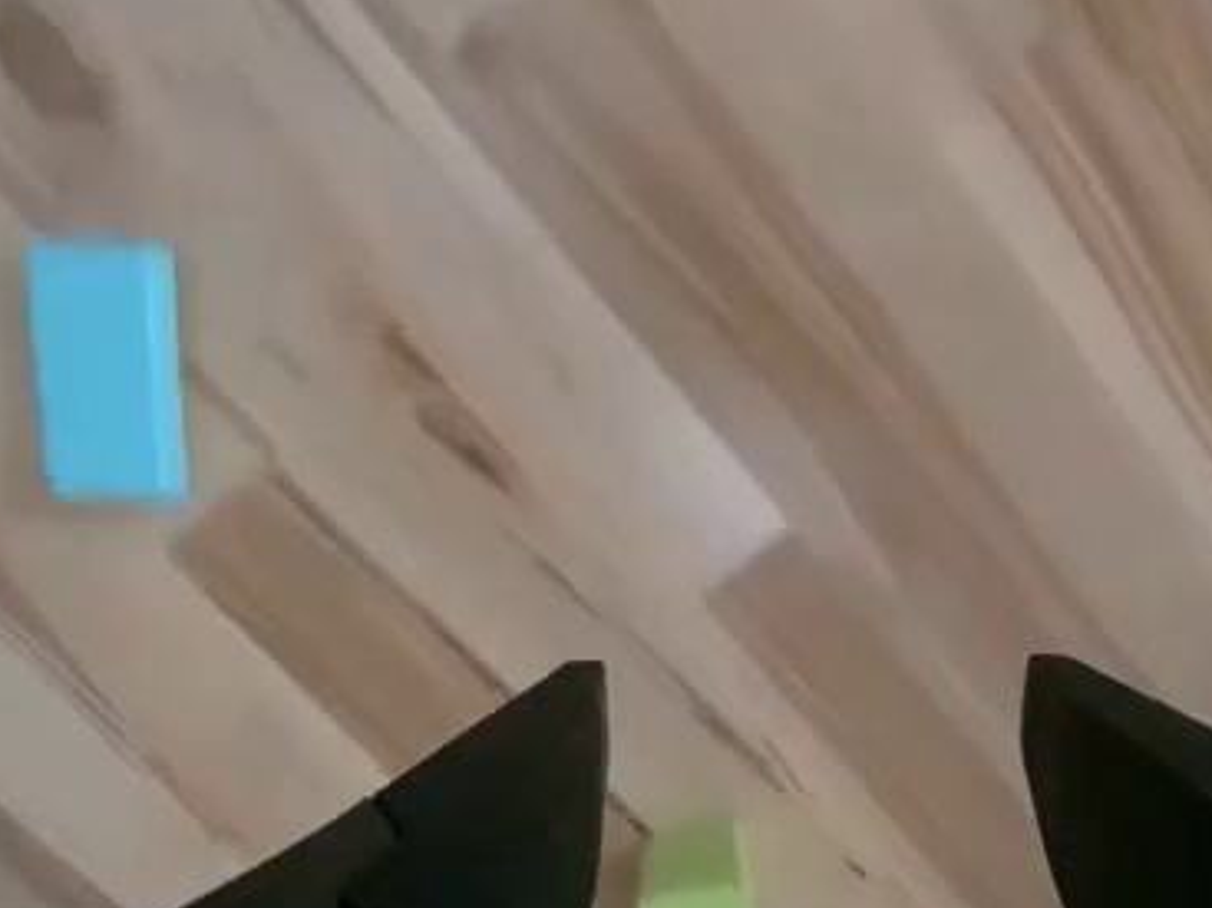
If a vertical line is drawn on the image halfway between the light blue block at 100,282 and the small lime green cube at 695,876, is the small lime green cube at 695,876 to its left or right?
(A) right
(B) left
-> A
To crop the light blue block at 100,282 out of this picture while leaving the small lime green cube at 695,876 in, which edge, right or left, should the crop come from?
(A) left
(B) right
-> A
